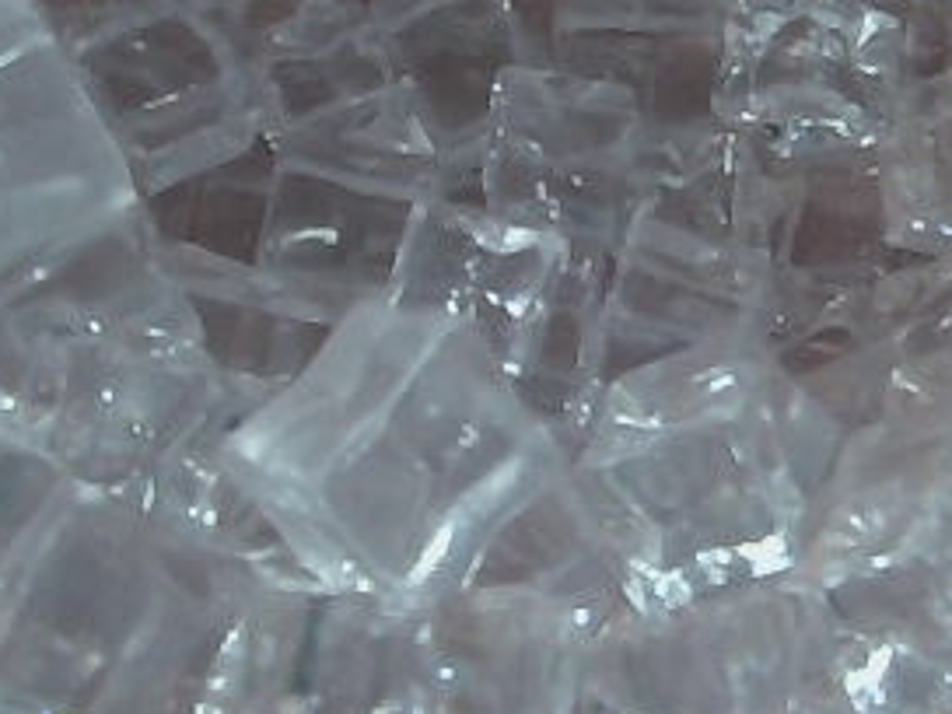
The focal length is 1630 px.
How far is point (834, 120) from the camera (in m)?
0.216
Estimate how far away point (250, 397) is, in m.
0.168
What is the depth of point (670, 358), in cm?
18.6
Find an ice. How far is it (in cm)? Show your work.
Position in the image: (397, 453)
Opposite edges: (306, 367), (489, 540)
Size in pixels = sqrt((489 - 306)^2 + (540 - 367)^2) = 252 px
True size ≈ 2.6 cm
Distance from the camera = focal length * true size / size in pixels = 1630 * 2.6 / 252 = 16.8 cm
